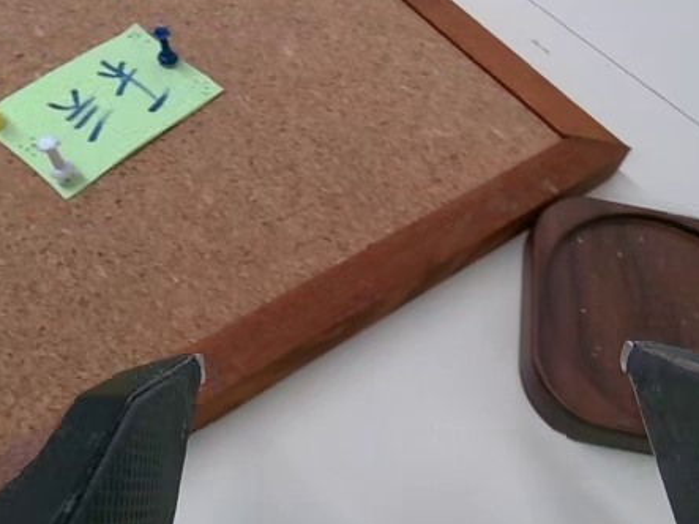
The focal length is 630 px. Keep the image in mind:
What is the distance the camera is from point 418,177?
22.2 cm

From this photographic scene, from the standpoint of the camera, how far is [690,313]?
0.659 feet

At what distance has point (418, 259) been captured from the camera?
0.197 meters

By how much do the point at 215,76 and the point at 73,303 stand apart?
0.107 meters

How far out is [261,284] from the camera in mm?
190

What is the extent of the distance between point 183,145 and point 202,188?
0.82 inches

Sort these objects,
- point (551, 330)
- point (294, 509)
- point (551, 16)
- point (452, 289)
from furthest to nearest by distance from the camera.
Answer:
point (551, 16) > point (452, 289) > point (551, 330) > point (294, 509)

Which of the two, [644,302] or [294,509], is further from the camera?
[644,302]

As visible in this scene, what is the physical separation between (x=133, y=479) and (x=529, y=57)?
0.895 ft

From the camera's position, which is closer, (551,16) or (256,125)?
(256,125)

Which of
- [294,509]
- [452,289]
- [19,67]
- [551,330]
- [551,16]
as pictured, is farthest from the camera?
[551,16]

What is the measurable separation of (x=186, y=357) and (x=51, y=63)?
186 millimetres

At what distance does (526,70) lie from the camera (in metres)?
0.260

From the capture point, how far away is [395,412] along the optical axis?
0.623 feet

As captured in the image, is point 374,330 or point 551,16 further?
point 551,16

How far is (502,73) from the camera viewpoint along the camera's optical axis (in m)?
0.258

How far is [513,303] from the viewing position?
21.4 centimetres

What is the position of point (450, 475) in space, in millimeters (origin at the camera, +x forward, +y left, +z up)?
(181, -30, -64)

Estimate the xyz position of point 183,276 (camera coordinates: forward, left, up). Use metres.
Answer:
(0.189, 0.050, -0.005)

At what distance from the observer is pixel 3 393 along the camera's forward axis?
0.162 m

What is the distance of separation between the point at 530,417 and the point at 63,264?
0.499 feet

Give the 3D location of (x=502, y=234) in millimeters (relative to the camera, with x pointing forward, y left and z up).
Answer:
(213, -53, 9)
